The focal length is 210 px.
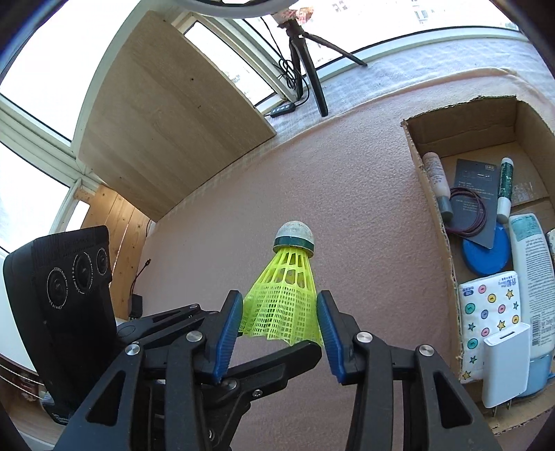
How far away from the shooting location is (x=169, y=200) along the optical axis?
1.931ft

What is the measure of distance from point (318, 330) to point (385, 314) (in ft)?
0.303

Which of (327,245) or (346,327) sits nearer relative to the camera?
(346,327)

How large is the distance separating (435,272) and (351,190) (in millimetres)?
134

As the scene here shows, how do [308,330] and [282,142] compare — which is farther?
[282,142]

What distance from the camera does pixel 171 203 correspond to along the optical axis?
1.964ft

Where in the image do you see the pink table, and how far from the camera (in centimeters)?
[364, 194], 22.3 centimeters

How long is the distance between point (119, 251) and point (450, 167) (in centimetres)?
88.9

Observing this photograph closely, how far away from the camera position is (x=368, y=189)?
0.222 m

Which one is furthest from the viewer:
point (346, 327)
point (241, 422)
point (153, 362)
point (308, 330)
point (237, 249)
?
point (237, 249)

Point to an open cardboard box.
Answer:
(430,201)

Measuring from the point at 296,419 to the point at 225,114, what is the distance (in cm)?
50.0

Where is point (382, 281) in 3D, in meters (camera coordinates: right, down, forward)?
(0.095, 0.037, 0.177)

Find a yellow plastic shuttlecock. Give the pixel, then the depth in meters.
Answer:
(284, 291), 0.108 meters

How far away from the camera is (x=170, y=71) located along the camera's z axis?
0.921 ft

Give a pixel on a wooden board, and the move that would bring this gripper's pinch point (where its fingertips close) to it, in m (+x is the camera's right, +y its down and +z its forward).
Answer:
(166,115), offset (-0.249, -0.314, 0.235)

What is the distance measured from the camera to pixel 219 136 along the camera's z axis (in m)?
0.409

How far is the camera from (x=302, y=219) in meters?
0.267

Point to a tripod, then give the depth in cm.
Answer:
[305,59], 26.7 cm

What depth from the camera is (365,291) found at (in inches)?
7.25

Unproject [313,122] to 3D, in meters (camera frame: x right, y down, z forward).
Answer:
(0.063, -0.212, 0.340)

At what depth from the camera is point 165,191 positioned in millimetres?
559
